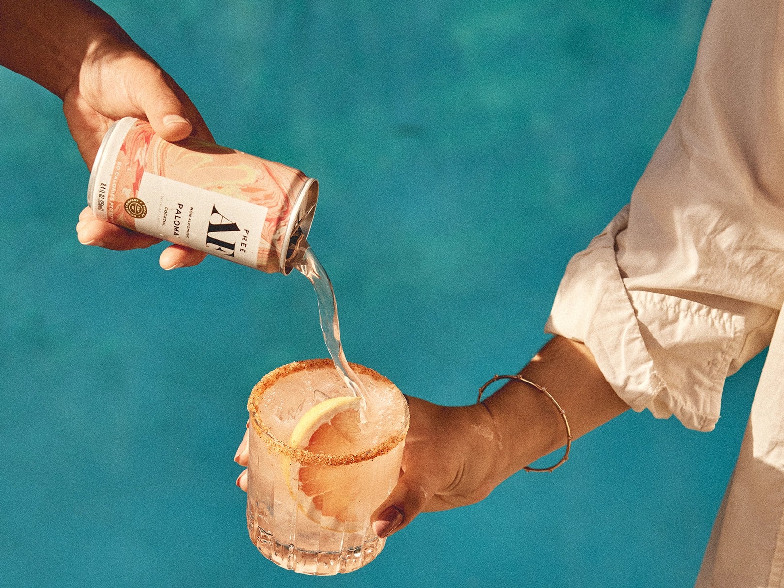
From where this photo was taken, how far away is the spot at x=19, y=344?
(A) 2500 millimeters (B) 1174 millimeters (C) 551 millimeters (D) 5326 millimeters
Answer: (B) 1174 millimeters
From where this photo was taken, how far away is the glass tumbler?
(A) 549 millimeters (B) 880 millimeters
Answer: (B) 880 millimeters
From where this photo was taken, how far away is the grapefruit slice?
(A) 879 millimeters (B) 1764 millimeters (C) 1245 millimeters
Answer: (A) 879 millimeters
